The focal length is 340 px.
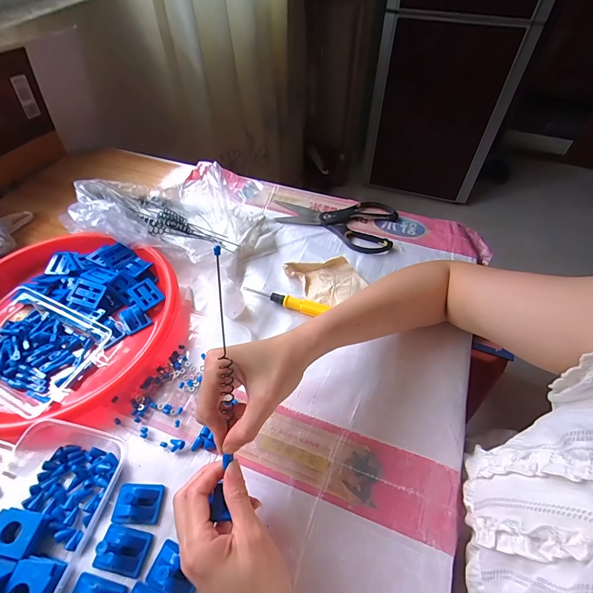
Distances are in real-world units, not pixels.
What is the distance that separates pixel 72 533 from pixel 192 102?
3.621 ft

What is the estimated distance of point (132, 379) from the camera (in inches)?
16.30

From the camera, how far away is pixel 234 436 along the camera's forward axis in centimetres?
28.1

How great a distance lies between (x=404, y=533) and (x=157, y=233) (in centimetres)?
50.3

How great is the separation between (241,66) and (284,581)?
55.44 inches

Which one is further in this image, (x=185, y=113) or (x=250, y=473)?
(x=185, y=113)

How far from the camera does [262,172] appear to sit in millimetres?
1572

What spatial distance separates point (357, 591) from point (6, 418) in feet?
1.277

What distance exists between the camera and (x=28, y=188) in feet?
2.232

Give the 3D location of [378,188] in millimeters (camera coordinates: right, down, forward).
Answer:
(479, -632, 1989)

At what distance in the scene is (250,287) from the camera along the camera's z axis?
0.515 meters

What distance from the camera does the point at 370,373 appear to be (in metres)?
0.424

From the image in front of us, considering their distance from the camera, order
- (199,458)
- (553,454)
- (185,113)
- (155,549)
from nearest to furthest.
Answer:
(553,454)
(155,549)
(199,458)
(185,113)

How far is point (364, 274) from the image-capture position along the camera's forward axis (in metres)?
0.521

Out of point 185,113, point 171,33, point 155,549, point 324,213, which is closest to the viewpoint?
point 155,549

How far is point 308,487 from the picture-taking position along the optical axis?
34.7cm

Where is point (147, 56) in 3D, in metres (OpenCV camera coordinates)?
(-0.404, -0.651, 0.924)

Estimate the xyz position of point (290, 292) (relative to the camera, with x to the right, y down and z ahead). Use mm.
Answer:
(-9, -6, 502)

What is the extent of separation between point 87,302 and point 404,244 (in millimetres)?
487

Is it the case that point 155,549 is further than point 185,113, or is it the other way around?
point 185,113

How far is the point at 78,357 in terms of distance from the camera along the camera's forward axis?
0.438m

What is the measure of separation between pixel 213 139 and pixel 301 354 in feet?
3.597

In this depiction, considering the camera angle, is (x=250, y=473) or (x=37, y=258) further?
(x=37, y=258)
